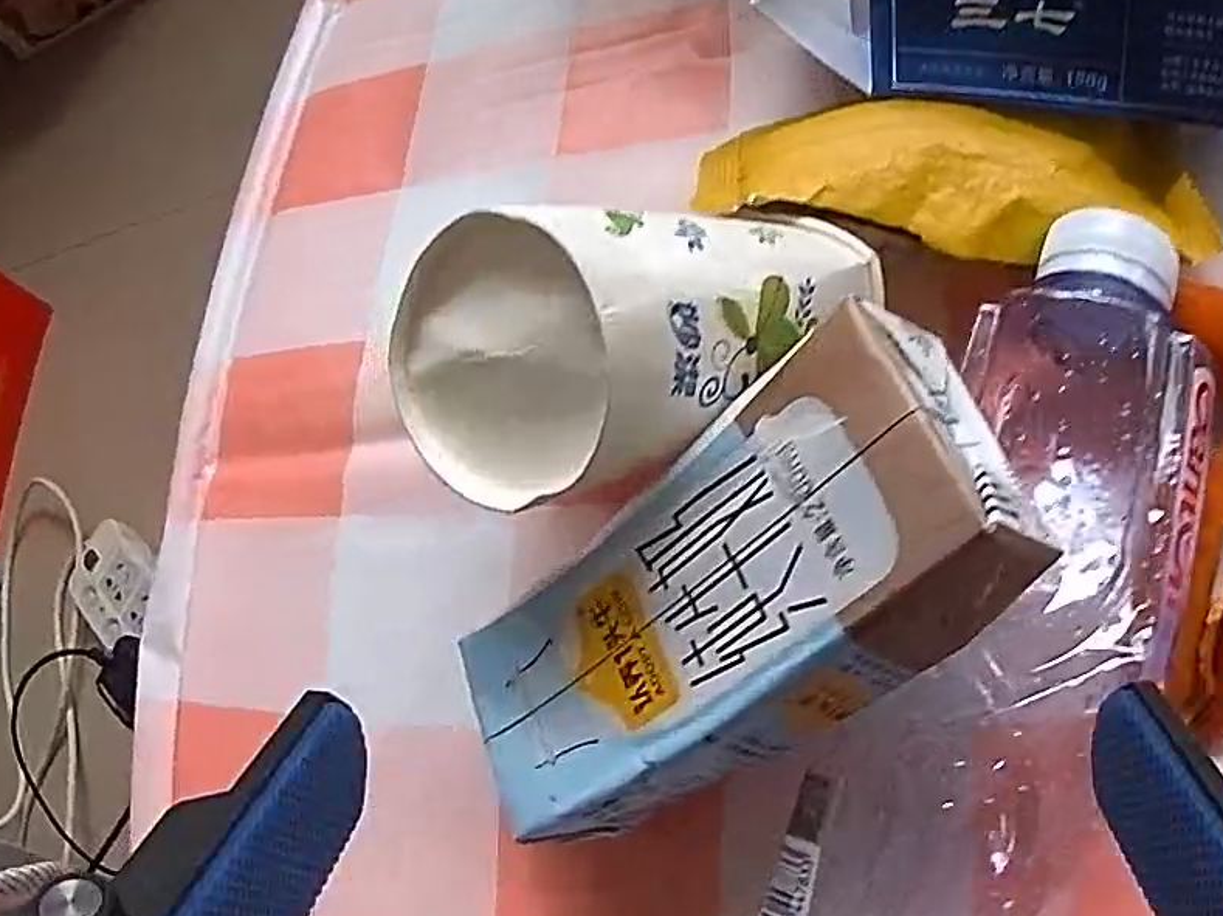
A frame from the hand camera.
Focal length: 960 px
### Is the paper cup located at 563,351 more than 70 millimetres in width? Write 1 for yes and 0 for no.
0

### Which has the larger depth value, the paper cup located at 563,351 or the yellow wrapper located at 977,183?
the yellow wrapper

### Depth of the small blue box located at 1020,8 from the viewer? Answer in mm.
207 millimetres

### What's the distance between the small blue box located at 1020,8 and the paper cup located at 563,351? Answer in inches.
5.6 inches

